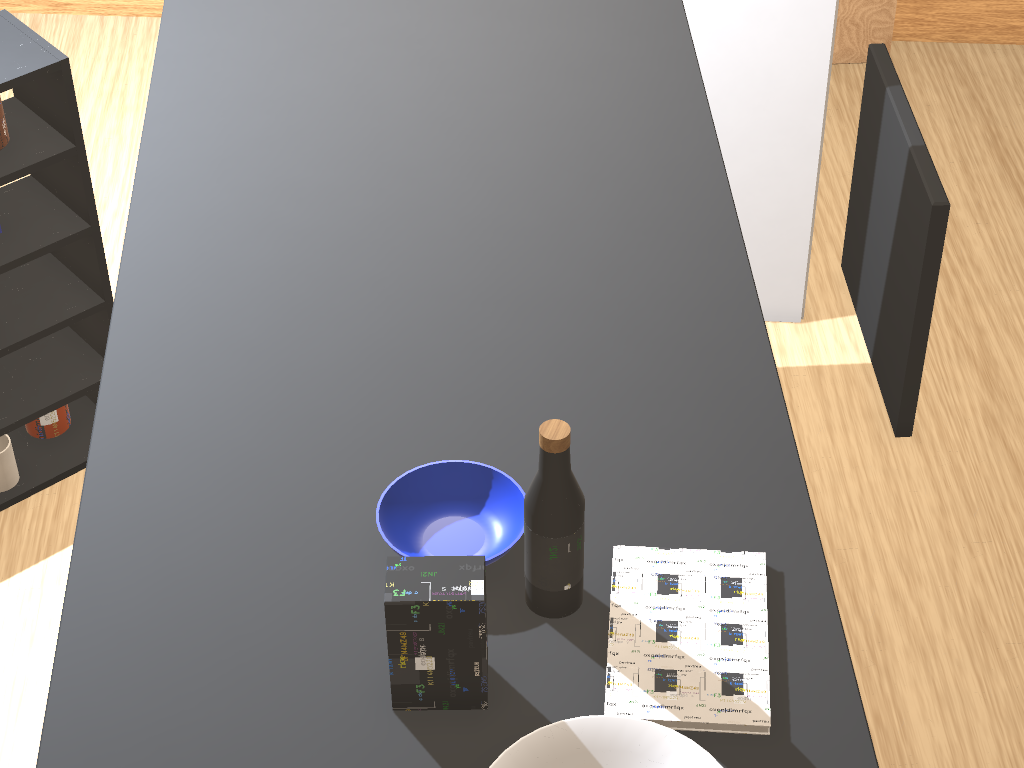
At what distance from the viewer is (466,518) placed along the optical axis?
6.715 ft

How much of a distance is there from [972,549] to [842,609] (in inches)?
10.91

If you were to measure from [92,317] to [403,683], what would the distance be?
171.4cm

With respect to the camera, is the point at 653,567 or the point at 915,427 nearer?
the point at 653,567

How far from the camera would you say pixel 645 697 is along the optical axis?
6.042 feet

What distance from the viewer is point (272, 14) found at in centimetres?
289.4

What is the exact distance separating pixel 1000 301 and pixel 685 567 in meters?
2.012

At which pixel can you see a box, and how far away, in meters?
[437,632], 1.777 meters

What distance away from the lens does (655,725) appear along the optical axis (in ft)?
5.927

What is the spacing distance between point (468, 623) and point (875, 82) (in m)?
2.031

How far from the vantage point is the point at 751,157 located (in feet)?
11.491

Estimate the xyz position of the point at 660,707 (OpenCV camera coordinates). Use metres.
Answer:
(0.143, 0.311, 1.832)

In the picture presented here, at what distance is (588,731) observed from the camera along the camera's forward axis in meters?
1.807

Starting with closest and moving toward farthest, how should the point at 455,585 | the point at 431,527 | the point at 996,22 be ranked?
the point at 455,585 → the point at 431,527 → the point at 996,22

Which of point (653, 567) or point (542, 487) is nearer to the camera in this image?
point (542, 487)

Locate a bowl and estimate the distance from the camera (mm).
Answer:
(452,511), 2055 mm

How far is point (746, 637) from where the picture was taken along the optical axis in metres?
1.899

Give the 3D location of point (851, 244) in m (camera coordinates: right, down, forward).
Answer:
(0.672, -0.276, 3.770)

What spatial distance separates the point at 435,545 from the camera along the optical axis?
201.6cm
